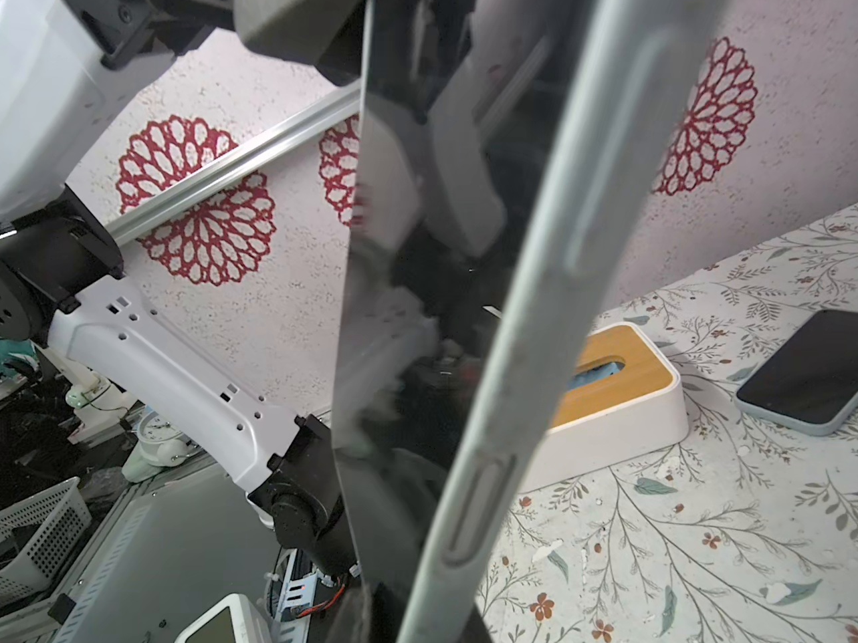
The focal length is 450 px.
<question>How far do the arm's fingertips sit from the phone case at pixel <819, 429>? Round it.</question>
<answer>17 inches</answer>
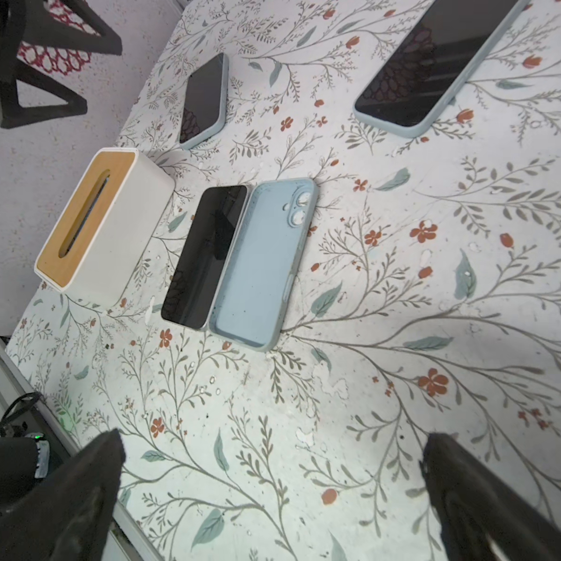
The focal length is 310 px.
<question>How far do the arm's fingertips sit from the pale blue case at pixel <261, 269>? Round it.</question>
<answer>8 inches</answer>
